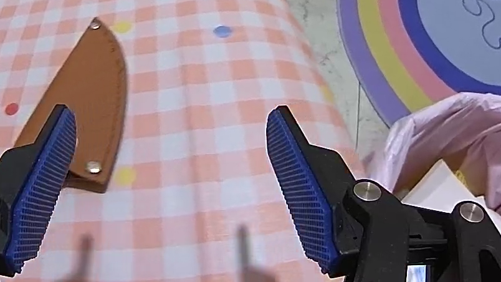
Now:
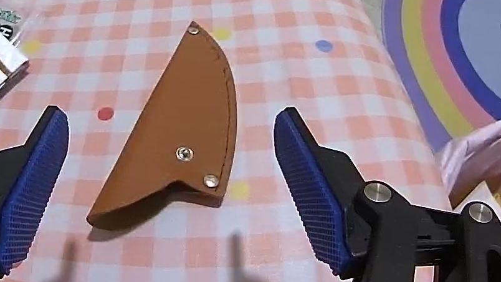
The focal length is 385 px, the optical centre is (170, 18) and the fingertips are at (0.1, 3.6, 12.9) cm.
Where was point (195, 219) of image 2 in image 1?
[81, 204]
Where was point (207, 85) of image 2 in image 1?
[101, 77]
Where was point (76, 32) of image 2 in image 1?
out of view
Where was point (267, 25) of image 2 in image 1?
[167, 16]
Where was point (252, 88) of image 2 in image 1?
[146, 77]
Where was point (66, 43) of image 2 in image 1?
out of view
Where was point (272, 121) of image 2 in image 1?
[163, 109]
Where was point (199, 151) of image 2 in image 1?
[83, 138]
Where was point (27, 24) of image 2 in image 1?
out of view
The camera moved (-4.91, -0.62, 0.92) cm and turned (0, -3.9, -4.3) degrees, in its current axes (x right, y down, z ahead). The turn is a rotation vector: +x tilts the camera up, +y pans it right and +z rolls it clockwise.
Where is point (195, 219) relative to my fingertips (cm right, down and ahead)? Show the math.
Match in image 1: (81, 204)
Lens distortion: too large to triangulate
Depth by eye ≈ 16.2 cm
Right of the camera ≈ 1.2 cm
Down from the camera ≈ 9.3 cm
From the fingertips = (right, down, depth) - fingertips = (1.2, 9.3, 16.2) - (0.1, 3.6, 12.9) = (1.1, 5.7, 3.3) cm
If I closed now, would that point be between the fingertips? no
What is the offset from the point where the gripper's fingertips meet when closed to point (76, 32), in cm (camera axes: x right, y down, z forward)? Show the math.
Match in image 1: out of view, so can't triangulate
Depth by eye ≈ 27.5 cm
Right of the camera = (x - centre x) * depth / focal length = (76 - 170) * 27.5 / 385 = -6.7 cm
Down from the camera = (y - centre y) * depth / focal length = (32 - 18) * 27.5 / 385 = 1.0 cm
From the fingertips = (right, down, depth) - fingertips = (-6.7, 1.0, 27.5) - (0.1, 3.6, 12.9) = (-6.8, -2.6, 14.6) cm
If I closed now, would that point be between the fingertips? no
